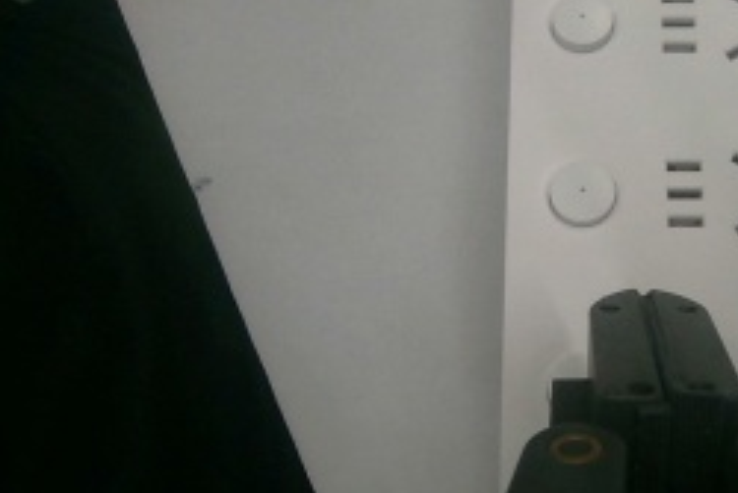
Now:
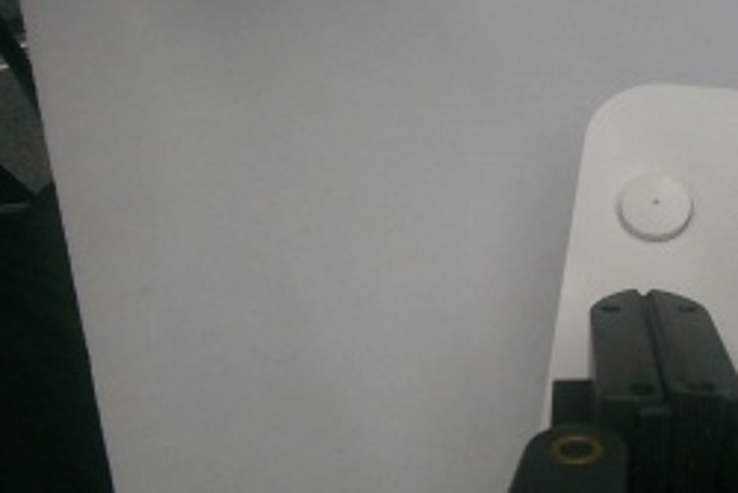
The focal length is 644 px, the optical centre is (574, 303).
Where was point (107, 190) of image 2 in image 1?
out of view
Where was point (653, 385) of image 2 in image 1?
on the gripper
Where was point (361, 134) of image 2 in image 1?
out of view
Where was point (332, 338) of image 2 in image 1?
[340, 27]
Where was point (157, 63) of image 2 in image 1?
out of view
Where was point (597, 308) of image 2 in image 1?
on the gripper
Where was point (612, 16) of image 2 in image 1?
out of view
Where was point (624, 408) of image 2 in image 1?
on the gripper
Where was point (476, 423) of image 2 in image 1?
[465, 87]
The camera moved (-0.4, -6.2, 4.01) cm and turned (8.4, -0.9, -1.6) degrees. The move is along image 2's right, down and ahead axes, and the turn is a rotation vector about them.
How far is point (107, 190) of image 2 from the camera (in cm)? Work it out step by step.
Match in image 1: out of view, so can't triangulate
Depth ≈ 16.9 cm
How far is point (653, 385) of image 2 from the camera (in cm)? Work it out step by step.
Match in image 1: it moves with the camera, so can't triangulate
Depth ≈ 7.5 cm
